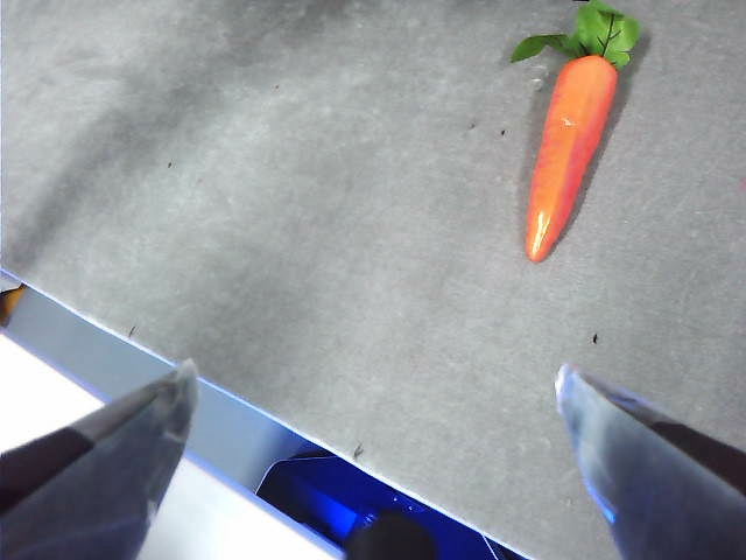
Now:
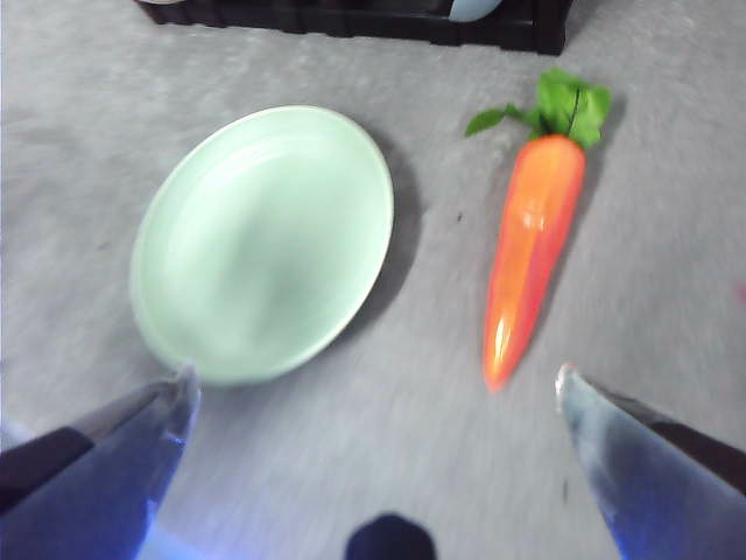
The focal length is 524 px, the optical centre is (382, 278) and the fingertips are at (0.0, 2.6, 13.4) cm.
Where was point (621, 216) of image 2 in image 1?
[646, 127]
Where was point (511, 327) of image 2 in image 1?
[551, 209]
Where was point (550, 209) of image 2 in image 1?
[587, 116]
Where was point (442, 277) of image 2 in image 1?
[488, 179]
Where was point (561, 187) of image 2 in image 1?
[596, 97]
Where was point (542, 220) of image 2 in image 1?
[580, 125]
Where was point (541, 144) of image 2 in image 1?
[581, 61]
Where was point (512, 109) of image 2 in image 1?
[553, 36]
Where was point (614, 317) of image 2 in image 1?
[639, 207]
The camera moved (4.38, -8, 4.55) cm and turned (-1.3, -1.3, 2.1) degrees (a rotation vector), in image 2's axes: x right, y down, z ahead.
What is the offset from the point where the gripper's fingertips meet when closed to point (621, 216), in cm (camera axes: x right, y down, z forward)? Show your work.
In image 1: (646, 127)
Lens distortion: small
Without the rotation = (646, 127) rotated by (1.3, 1.3, -2.1) degrees = (657, 102)
Parallax in y = 102 - 216 = -114 px
Pixels from centre = 102 - 278 = -176 px
Depth = (focal length · move down - pixels from centre · move ahead) / parallax = (524 · (-8) - (-176) · 4.55) / (-114) = (-4192 - (-800.8)) / (-114) = -3391.2 / (-114) = 29.7 cm
Right of the camera = (x - centre x) · depth / focal length = (621 - 382) · 29.7 / 524 = 13.5 cm
Down from the camera = (y - centre y) · depth / focal length = (216 - 278) · 29.7 / 524 = -3.5 cm
From the fingertips = (right, down, depth) - fingertips = (13.5, -3.5, 29.7) - (0.0, 2.6, 13.4) = (13.5, -6.1, 16.3) cm
Between the fingers? no
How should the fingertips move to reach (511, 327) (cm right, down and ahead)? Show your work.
In image 1: (551, 209)
Lens distortion: small
Without the rotation = (551, 209) rotated by (1.3, 1.3, -2.1) degrees = (562, 190)
Parallax in y = 190 - 327 = -137 px
Pixels from centre = 190 - 278 = -88 px
Depth = (focal length · move down - pixels from centre · move ahead) / parallax = (524 · (-8) - (-88) · 4.55) / (-137) = (-4192 - (-400.4)) / (-137) = -3791.6 / (-137) = 27.7 cm
Right of the camera = (x - centre x) · depth / focal length = (511 - 382) · 27.7 / 524 = 6.8 cm
Down from the camera = (y - centre y) · depth / focal length = (327 - 278) · 27.7 / 524 = 2.6 cm
From the fingertips = (right, down, depth) - fingertips = (6.8, 2.6, 27.7) - (0.0, 2.6, 13.4) = (6.8, 0.0, 14.3) cm
Between the fingers? no
